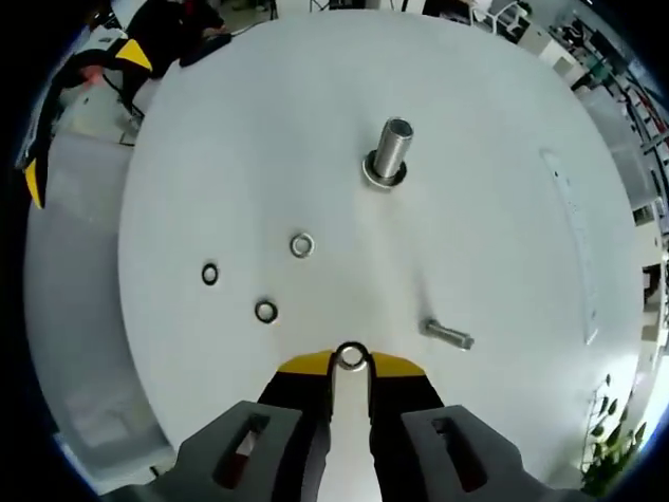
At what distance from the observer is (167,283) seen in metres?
0.166

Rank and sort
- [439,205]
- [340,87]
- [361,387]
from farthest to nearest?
[340,87] > [439,205] > [361,387]

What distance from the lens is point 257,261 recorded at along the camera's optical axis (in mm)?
168

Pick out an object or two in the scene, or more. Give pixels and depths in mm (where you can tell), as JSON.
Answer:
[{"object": "large washer", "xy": [383, 172], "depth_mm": 157}, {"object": "small washer", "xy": [353, 358]}]

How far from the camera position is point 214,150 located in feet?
0.622

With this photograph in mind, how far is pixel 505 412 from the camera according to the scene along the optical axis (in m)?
0.133

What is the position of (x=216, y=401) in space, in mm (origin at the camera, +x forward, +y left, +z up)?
(146, 107, -132)

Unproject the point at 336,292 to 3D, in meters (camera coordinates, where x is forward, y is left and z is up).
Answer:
(0.162, -0.001, -0.030)

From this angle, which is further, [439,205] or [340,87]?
[340,87]

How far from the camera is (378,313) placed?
158mm

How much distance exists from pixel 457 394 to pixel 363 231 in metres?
0.163

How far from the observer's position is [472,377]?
14.4 centimetres

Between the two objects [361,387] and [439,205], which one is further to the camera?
[439,205]

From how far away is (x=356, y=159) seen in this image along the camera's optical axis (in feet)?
0.596

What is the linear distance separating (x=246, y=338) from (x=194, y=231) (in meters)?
0.104

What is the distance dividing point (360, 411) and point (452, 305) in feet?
0.368

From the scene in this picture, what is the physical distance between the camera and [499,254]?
0.536ft

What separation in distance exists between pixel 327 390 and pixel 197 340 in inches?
5.77
